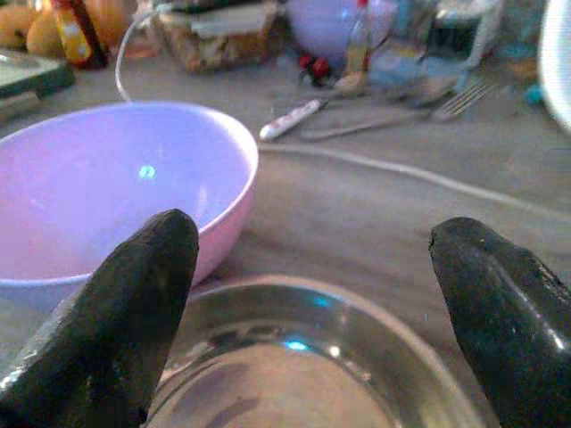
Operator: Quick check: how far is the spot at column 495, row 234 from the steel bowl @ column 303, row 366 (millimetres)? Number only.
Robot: 96
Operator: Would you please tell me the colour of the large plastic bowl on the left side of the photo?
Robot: The large plastic bowl on the left is a pinkish purple.
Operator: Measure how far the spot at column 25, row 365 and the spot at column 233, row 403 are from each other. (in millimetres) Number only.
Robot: 102
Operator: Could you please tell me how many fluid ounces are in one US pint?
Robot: There are 16 US fluid ounces in one US pint.
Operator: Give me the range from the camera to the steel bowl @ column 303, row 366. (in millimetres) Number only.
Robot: 146
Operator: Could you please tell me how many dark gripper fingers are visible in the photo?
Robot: There are two dark gripper fingers visible.
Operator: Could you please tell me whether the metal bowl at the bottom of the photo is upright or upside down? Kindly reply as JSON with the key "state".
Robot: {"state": "upright"}
